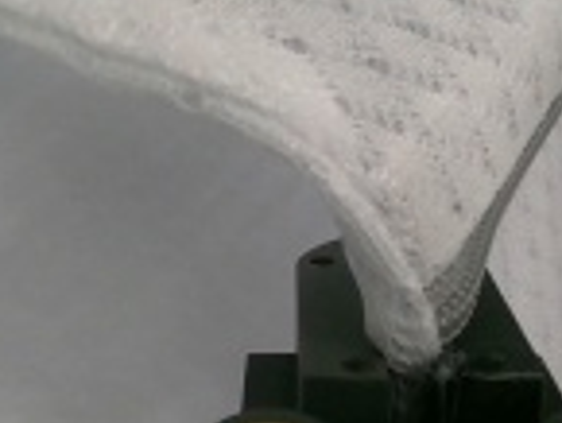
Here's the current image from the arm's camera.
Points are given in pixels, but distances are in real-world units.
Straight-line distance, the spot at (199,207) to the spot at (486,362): 0.071 m.
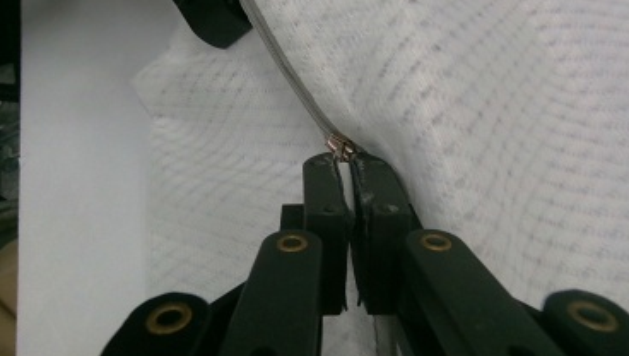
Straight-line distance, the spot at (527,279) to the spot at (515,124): 0.054 m.
